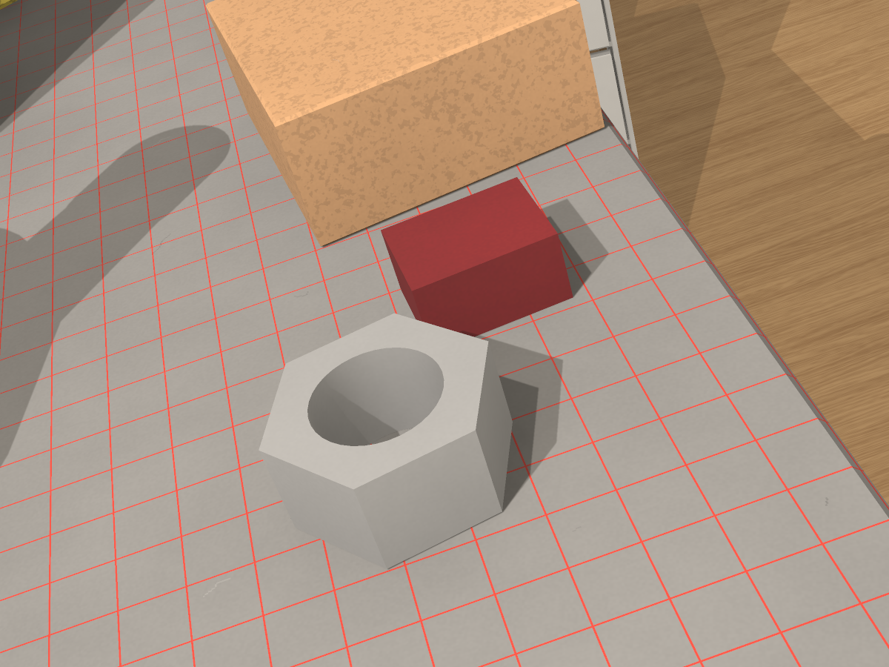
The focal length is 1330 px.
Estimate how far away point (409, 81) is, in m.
0.293
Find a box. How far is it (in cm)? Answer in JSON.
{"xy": [404, 95], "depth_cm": 29.5}
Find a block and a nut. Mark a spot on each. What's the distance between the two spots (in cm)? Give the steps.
Block: pixel (479, 261), depth ≈ 26.2 cm
Nut: pixel (407, 470), depth ≈ 21.8 cm
Difference across the image ≈ 3.9 cm
Depth difference = 26.2 - 21.8 = 4.4 cm
Total distance = √(difference across the image² + depth difference²) = √(3.9² + 4.4²) = 5.9 cm
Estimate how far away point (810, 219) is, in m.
1.648
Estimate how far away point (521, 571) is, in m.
0.221
